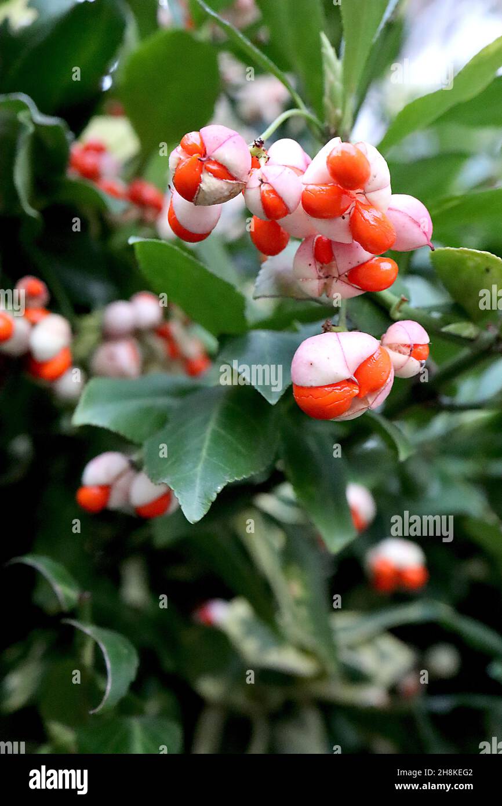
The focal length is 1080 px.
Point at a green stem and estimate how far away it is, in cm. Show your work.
Pixel: (417, 315)
Endpoints: (370, 293), (474, 342)
Span in the image = √((474 - 370)² + (342 - 293)²) = 115 px
Physical span ≈ 1.5 cm
Depth = focal length · physical span / span in the image = 1080 · 1.5 / 115 = 14.1 cm
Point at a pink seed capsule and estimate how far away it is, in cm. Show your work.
Pixel: (340, 375)
Endpoints: (293, 382), (392, 367)
Span in the image = √((392 - 293)² + (382 - 367)²) = 100 px
Physical span ≈ 1.1 cm
Depth = focal length · physical span / span in the image = 1080 · 1.1 / 100 = 11.9 cm
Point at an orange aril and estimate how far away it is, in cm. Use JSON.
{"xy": [326, 399], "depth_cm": 11.8}
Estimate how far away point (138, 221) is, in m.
0.191
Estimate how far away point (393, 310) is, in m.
0.138
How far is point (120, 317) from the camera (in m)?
0.178
